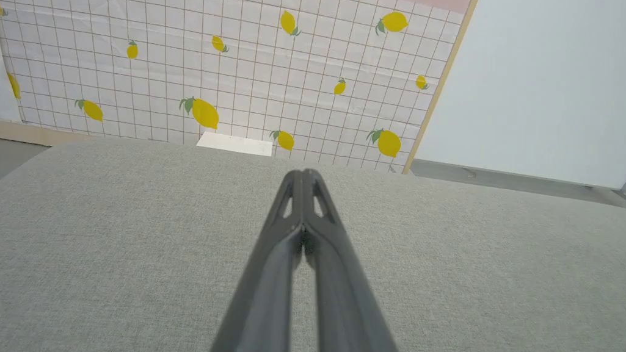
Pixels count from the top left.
Pixel column 71, row 17 has a depth from the camera of 722 mm.
Pixel column 505, row 254 has a depth from the camera of 354 mm.
Pixel column 498, row 115 has a depth from the camera of 1175 mm.
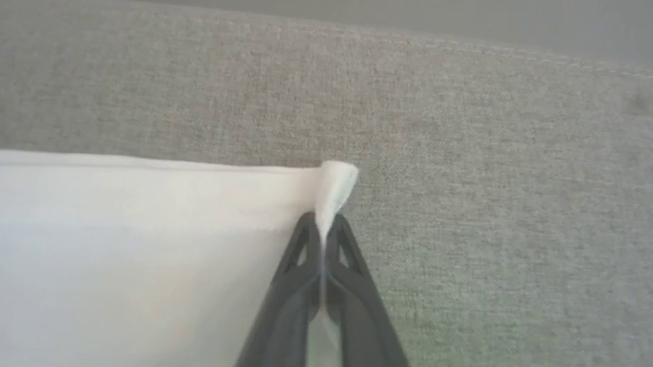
Pixel column 501, row 223 has a depth from the camera of 106 mm.
Pixel column 421, row 259 has a depth from the camera of 100 mm.
Pixel column 468, row 115 has a depth from the camera of 116 mm.
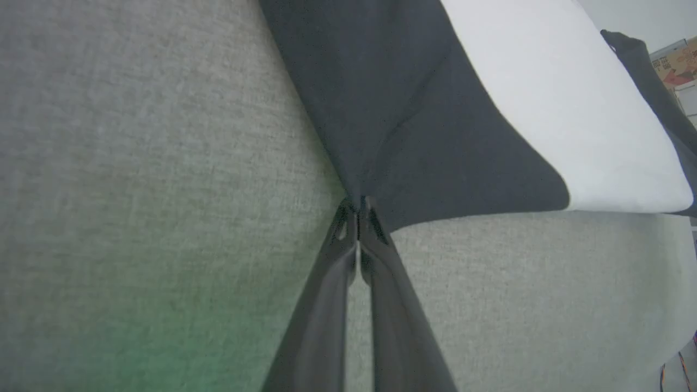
Pixel column 270, row 20 has a depth from the camera of 122 mm.
Pixel column 262, row 15 has a depth from the camera of 119 mm.
Pixel column 390, row 61 has a depth from the camera of 147 mm.
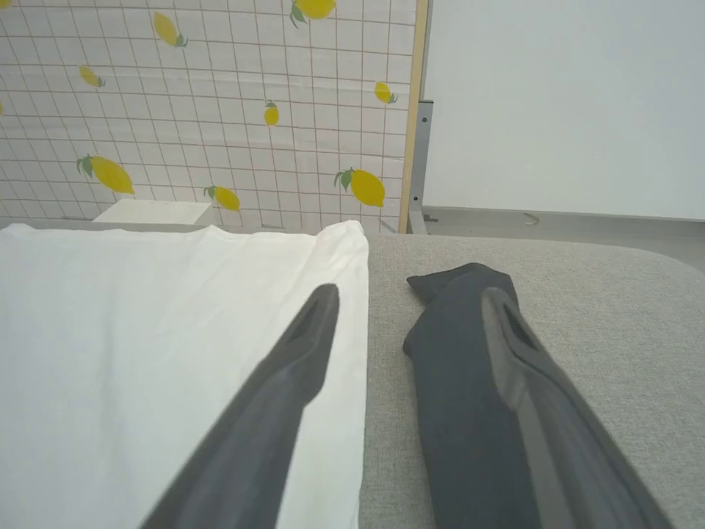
Pixel column 392, row 379 has a depth from the camera of 220 mm.
Pixel column 437, row 501 has a depth from the camera of 158 mm.
Pixel column 187, row 425 has a depth from the camera of 198 mm.
